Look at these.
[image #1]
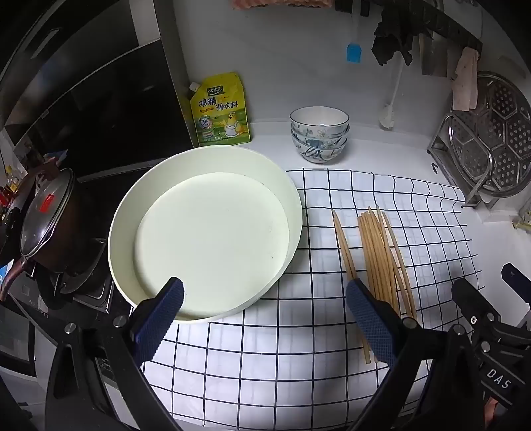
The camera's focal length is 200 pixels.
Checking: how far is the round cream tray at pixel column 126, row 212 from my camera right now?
284 mm

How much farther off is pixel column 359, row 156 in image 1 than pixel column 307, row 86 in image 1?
56 mm

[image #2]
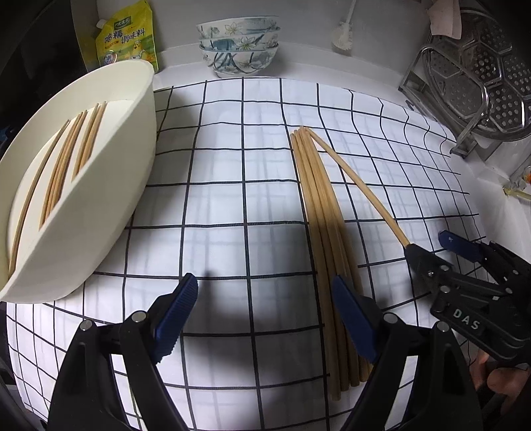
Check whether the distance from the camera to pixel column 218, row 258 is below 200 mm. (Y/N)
Y

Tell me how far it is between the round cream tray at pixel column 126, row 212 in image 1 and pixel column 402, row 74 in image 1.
641 mm

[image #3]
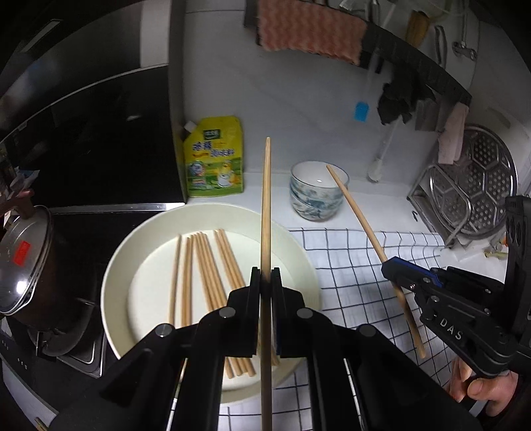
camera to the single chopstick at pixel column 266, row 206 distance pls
146 mm

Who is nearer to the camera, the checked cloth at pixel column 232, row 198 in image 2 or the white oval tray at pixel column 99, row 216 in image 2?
the white oval tray

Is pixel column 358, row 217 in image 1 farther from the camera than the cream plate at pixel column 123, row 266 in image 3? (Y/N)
Y

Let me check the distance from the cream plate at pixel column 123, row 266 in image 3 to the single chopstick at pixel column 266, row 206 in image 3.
244 mm

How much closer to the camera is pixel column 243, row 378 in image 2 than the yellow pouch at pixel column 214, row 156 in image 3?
303 mm

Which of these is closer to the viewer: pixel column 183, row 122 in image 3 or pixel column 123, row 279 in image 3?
pixel column 123, row 279 in image 3

